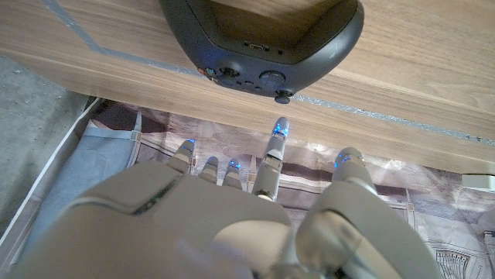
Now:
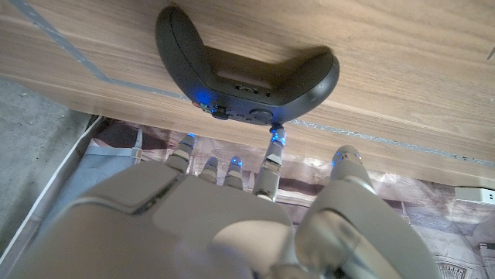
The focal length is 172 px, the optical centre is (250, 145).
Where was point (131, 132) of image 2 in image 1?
[130, 115]
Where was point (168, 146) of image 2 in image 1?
[167, 129]
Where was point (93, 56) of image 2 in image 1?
[82, 19]
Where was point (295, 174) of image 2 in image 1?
[298, 159]
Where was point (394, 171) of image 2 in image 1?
[399, 157]
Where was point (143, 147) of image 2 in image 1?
[143, 130]
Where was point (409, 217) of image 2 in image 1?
[413, 204]
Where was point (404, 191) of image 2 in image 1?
[409, 178]
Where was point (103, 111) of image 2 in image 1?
[100, 91]
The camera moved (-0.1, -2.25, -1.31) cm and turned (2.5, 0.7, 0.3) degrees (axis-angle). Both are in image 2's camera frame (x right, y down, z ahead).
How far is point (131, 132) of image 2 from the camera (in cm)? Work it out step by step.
Match in image 1: (130, 115)
Lens distortion: small
With the camera's turn undone = (130, 115) rotated by (-2.5, -0.7, -0.3) degrees = (128, 123)
Shift in y = 123 − 132 = -9 px, too small to triangulate
Depth by eye ≈ 52.1 cm
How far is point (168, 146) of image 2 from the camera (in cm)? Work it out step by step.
Match in image 1: (167, 129)
Lens distortion: small
With the camera's turn undone = (167, 129) rotated by (-2.5, -0.7, -0.3) degrees = (165, 137)
Shift in y = 137 − 146 = -9 px, too small to triangulate
Depth by eye ≈ 53.1 cm
